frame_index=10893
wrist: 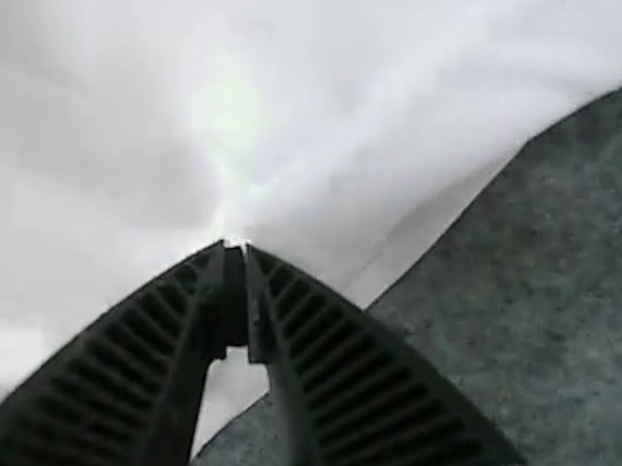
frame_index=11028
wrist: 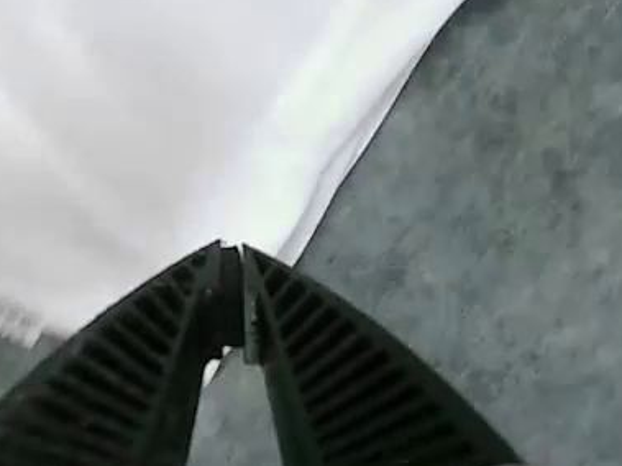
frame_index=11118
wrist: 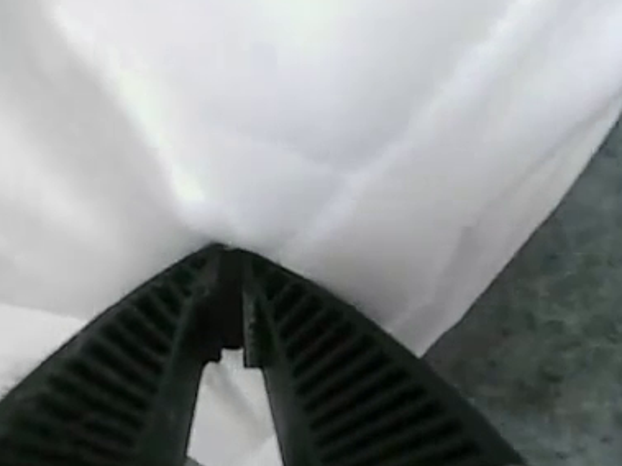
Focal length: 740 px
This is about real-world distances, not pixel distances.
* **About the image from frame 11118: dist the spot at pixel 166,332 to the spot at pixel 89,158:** 3 cm
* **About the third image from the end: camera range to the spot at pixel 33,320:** 15 cm
